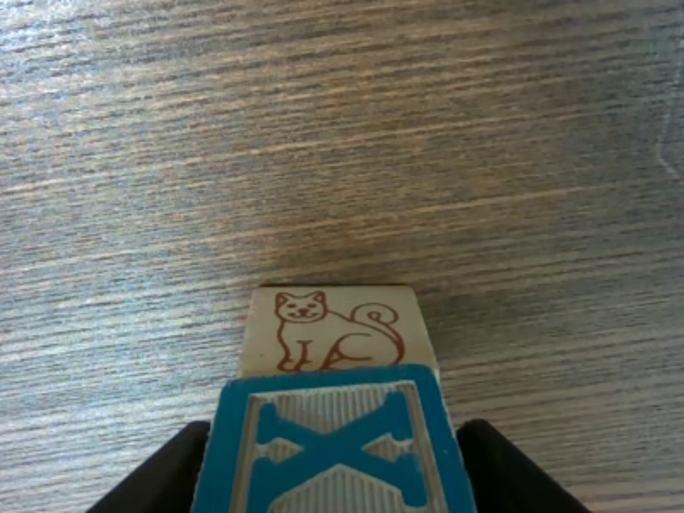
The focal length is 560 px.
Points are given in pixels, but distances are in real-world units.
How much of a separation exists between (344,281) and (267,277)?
0.015 meters

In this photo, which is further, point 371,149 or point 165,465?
point 371,149

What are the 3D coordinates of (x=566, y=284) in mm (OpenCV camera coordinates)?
(45, 6, 110)

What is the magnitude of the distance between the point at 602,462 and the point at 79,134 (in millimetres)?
132

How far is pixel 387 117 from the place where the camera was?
0.313ft

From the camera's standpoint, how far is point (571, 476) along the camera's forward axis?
13.2 centimetres

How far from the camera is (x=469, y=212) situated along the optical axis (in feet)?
0.338

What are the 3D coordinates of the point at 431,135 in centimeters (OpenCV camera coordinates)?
(1.6, -2.1, 9.7)

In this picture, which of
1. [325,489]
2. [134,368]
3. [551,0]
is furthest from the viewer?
[134,368]

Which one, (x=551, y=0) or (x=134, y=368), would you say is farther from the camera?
(x=134, y=368)

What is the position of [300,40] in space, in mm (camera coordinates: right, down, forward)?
(-7, -35, 90)

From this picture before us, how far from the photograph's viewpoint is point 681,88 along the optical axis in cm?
9.5

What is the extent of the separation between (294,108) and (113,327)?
57 mm

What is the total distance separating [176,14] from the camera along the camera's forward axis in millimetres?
88

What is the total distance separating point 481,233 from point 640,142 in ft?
0.106

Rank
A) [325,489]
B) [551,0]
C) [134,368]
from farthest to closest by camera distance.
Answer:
[134,368] → [551,0] → [325,489]

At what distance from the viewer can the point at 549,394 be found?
0.121 metres

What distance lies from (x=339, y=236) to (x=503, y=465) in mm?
49

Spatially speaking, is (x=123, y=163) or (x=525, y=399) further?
(x=525, y=399)

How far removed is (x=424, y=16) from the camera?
89 mm

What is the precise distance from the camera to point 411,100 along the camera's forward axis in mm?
94

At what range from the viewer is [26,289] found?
107 mm

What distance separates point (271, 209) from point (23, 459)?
0.083 m
